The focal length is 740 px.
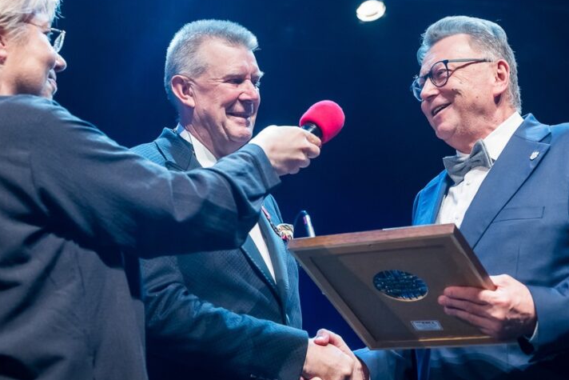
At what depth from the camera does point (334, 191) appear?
669 centimetres

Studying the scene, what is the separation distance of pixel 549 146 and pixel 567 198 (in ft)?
0.69

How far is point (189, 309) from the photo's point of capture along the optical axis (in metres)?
2.12

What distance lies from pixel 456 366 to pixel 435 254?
601 mm

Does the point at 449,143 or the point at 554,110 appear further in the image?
the point at 554,110

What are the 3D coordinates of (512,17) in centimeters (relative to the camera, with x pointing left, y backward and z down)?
(-184, -603, -139)

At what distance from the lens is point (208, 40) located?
2.96 meters

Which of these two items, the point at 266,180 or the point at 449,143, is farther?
the point at 449,143

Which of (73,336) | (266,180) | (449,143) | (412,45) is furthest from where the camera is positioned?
(412,45)

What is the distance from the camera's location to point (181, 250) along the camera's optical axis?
1.64 metres

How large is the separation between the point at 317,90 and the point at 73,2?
7.15 feet

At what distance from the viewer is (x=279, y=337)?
221cm

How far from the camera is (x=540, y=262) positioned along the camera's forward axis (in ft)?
6.87

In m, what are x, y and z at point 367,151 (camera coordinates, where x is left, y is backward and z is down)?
(-0.75, -6.73, -0.35)

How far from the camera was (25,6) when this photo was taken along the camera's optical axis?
1722 mm

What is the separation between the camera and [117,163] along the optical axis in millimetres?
1545

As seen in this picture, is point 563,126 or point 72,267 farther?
point 563,126

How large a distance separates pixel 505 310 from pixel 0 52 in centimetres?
134

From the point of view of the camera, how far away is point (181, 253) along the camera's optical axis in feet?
5.46

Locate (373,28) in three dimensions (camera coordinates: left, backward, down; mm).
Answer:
(-704, -5887, -1277)

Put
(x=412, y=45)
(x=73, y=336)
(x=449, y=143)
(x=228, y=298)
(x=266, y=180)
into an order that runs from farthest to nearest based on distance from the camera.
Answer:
(x=412, y=45) > (x=449, y=143) > (x=228, y=298) > (x=266, y=180) > (x=73, y=336)

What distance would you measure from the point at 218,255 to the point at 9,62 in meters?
0.91

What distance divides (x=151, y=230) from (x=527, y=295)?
959mm
